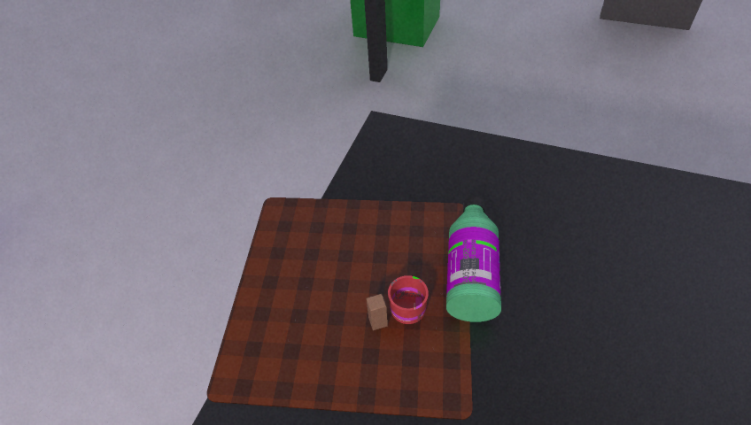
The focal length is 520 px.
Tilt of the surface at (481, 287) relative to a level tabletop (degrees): 11
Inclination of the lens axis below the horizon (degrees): 50
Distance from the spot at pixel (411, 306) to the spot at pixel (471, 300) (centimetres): 9
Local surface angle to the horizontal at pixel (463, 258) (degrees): 27
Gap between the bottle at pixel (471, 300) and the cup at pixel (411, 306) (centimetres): 2
